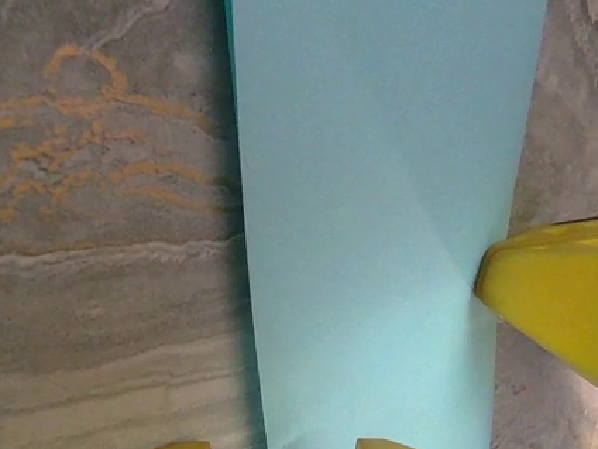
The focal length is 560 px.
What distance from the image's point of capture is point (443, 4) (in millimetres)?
113

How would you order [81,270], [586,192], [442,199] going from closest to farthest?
[81,270]
[442,199]
[586,192]

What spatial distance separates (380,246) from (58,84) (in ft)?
0.236

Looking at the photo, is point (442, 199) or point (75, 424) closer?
point (75, 424)

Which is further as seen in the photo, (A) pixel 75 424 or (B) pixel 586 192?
(B) pixel 586 192

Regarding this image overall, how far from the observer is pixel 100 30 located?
2.56 inches

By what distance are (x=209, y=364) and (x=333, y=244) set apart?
3.2 cm

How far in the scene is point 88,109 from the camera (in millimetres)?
66

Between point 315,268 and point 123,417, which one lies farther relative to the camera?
point 315,268

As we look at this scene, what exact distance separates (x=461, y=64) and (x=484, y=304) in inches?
2.78

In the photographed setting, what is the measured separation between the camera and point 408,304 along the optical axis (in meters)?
0.129

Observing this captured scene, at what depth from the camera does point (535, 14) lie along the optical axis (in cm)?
14.4

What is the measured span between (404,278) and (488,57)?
0.054 meters

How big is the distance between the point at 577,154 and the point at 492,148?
6.5cm

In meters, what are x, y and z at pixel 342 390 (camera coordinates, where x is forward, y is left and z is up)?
(0.116, -0.009, -0.035)

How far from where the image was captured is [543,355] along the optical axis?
213 mm

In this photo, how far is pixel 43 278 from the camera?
0.065 metres

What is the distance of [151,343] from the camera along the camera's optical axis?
7.9 centimetres

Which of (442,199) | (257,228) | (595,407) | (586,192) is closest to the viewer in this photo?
(257,228)

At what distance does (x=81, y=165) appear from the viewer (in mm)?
66

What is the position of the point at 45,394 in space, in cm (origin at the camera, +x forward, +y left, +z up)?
(6.8, 3.3, -2.2)

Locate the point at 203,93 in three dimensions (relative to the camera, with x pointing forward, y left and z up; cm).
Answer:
(7.7, 1.3, 1.8)
